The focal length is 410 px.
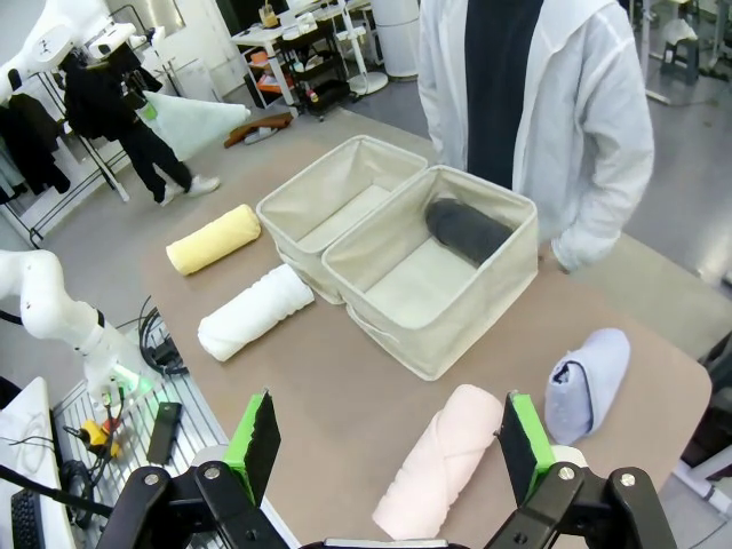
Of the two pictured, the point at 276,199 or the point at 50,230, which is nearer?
the point at 276,199

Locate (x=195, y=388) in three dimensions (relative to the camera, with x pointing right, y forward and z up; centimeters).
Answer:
(-39.9, 88.7, -23.9)

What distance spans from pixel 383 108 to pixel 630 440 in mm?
2903

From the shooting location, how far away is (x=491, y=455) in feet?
1.700

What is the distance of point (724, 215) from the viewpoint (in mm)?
1625

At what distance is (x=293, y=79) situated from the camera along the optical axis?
289.2cm

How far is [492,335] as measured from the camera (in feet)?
2.068

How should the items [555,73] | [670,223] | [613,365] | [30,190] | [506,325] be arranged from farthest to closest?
[30,190]
[670,223]
[506,325]
[555,73]
[613,365]

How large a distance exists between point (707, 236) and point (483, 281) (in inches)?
74.99

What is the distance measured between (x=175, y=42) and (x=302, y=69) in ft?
5.793

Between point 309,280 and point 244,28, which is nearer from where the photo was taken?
point 309,280

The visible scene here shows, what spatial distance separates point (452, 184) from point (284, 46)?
99.69 inches

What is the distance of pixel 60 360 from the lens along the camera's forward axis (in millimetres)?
2141

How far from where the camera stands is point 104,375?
0.851 metres

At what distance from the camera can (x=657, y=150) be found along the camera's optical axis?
6.598 feet

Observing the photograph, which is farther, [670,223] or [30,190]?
[30,190]

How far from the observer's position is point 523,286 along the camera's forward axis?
65.6 centimetres

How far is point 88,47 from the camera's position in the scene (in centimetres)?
53.3

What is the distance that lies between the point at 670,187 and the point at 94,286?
3763mm

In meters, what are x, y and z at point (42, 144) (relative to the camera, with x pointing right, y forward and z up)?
(-2.984, 2.829, 1.290)

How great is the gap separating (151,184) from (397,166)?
8.490ft

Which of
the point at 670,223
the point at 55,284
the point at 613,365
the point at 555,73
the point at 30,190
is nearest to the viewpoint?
the point at 613,365

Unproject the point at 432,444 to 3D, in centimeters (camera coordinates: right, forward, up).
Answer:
(8.1, 48.3, -19.6)
